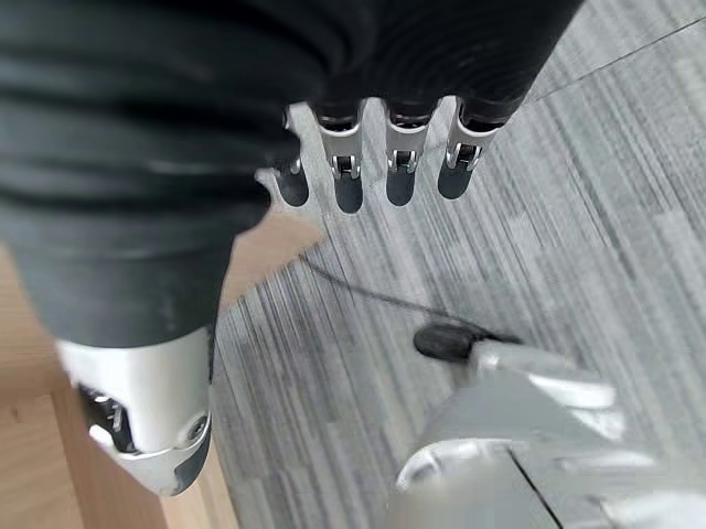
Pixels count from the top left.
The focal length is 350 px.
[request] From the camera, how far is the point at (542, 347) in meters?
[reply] 0.578 meters.
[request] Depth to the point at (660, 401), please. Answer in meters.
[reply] 0.522 meters.
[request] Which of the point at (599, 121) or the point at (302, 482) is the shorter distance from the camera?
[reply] The point at (599, 121).
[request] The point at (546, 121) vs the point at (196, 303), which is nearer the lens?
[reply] The point at (196, 303).
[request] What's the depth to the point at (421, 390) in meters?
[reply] 0.641 meters.
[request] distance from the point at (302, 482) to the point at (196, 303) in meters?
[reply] 0.764 meters.
